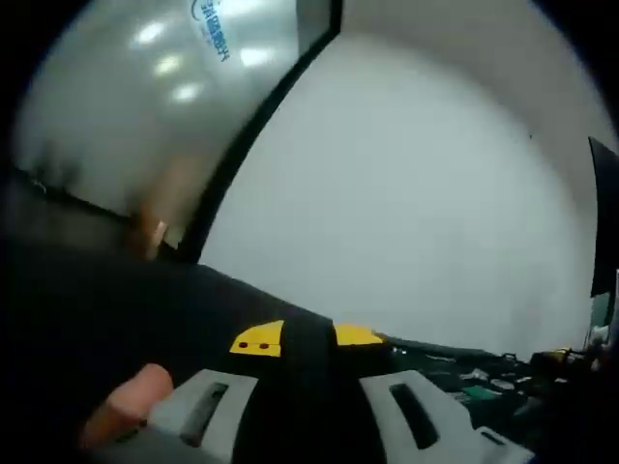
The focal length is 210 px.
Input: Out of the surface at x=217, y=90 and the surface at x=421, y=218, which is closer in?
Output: The surface at x=217, y=90.
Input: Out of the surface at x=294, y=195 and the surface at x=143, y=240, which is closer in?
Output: The surface at x=143, y=240.
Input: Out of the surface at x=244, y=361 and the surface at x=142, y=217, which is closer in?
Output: The surface at x=244, y=361.
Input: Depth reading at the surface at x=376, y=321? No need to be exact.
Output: 57 cm.
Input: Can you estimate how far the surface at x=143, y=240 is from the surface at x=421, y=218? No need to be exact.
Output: 83 cm.
